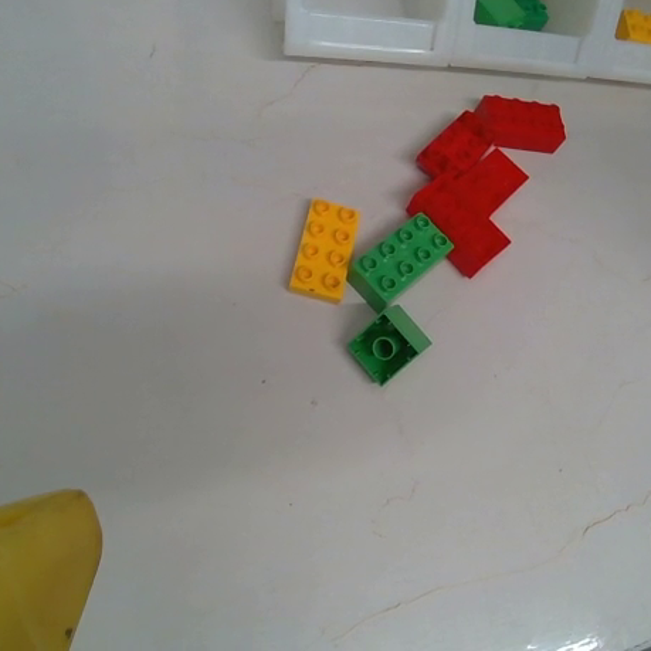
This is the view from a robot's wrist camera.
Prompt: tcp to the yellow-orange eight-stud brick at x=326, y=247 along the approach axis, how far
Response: The remaining forward travel before the fingers are even with the yellow-orange eight-stud brick at x=326, y=247 is 25.2 cm.

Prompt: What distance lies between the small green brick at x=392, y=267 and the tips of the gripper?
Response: The separation between the fingertips and the small green brick at x=392, y=267 measures 25.0 cm.

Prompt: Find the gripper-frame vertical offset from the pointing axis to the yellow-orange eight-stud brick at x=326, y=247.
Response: For the arm to point straight at the yellow-orange eight-stud brick at x=326, y=247, its up/down shift in the gripper frame is 4.1 cm down.

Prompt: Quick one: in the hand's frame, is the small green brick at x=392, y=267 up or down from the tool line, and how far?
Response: In the gripper's frame, the vertical correction needed to align with the small green brick at x=392, y=267 is 5.0 cm down.

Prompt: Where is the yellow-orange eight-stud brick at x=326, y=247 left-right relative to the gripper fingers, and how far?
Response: Centering the tool tip on the yellow-orange eight-stud brick at x=326, y=247 calls for a sideways translation of 2.7 cm left.

